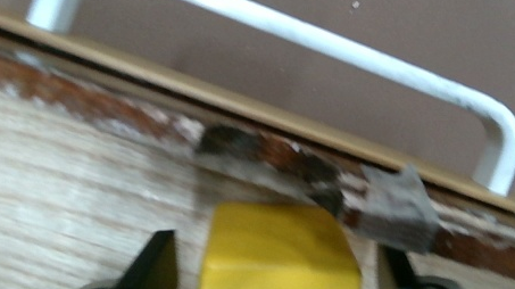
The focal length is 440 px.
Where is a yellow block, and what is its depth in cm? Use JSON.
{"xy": [281, 275], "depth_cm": 11.7}
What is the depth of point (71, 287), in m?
0.17
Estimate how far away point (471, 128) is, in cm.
30.2
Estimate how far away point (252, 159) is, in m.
0.11
